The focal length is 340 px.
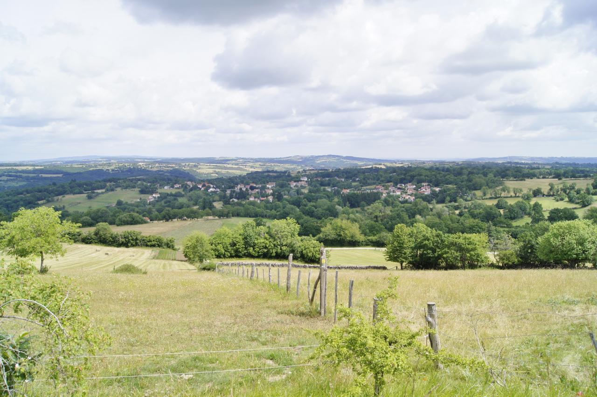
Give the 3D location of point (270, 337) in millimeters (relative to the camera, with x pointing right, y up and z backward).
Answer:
(-832, -4151, -10328)

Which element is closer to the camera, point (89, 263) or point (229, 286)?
point (229, 286)

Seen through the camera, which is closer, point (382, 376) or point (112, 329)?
point (382, 376)

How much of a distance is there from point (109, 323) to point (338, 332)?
10.1 meters

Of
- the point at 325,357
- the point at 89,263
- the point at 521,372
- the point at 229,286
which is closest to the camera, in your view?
the point at 325,357

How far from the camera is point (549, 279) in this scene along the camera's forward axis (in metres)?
19.7

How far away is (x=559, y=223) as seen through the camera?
47.5m

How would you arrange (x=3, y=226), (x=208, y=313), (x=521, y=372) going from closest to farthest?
(x=521, y=372)
(x=208, y=313)
(x=3, y=226)

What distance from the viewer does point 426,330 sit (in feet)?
21.0

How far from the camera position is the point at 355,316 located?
5785 millimetres

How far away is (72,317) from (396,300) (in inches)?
524

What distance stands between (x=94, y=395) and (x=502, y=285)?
1896 centimetres

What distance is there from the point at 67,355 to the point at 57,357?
98 mm

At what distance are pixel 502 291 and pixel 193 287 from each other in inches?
675

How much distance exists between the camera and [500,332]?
9.84 metres

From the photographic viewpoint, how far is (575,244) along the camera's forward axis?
140ft

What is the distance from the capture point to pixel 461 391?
221 inches

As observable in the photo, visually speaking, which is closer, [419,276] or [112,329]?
[112,329]

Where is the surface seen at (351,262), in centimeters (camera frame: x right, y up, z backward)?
(996, -1200, -6425)

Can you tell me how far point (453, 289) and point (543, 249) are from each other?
39.8m

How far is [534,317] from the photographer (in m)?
11.4

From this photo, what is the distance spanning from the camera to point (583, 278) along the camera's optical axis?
20141 mm

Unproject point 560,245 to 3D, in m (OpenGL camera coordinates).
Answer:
(33.93, -6.04, -44.66)
